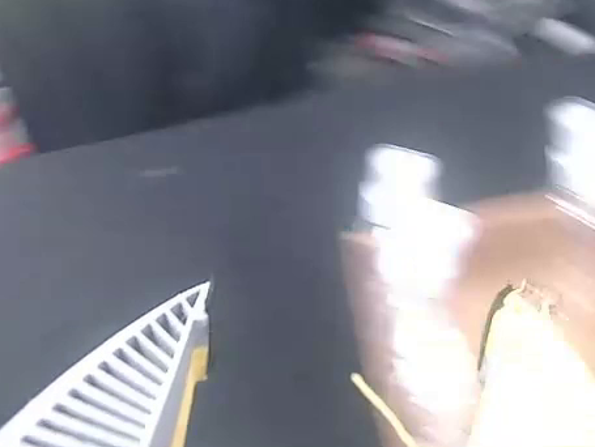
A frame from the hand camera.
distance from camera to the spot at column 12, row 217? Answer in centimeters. 54.3 centimeters.
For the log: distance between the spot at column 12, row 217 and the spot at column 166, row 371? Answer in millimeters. 504 millimeters.
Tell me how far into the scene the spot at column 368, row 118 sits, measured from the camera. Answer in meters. 0.520 meters.
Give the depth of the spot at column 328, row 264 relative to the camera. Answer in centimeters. 43.5 centimeters.
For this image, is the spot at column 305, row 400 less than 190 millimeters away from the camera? No.
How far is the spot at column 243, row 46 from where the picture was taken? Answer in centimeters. 72.5 centimeters.
